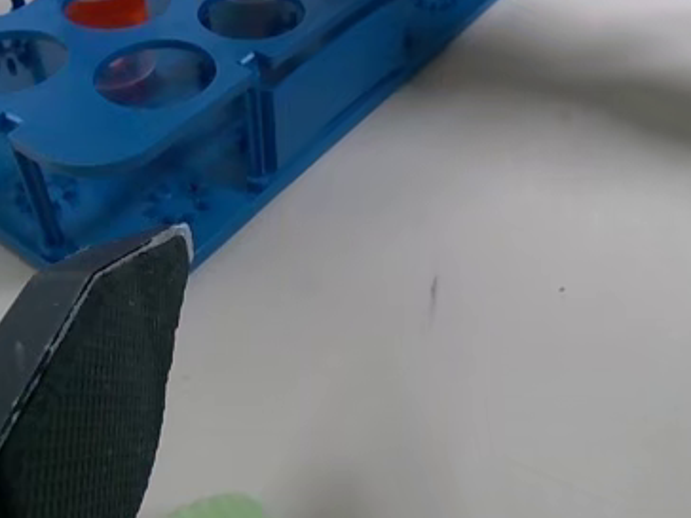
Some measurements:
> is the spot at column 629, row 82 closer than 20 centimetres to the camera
No
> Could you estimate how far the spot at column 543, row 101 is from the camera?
Around 25 centimetres
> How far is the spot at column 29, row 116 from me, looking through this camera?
Around 17 centimetres
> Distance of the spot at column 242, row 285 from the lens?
Around 19 centimetres
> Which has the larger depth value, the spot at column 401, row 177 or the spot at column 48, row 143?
The spot at column 401, row 177
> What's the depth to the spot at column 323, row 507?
Around 15 centimetres
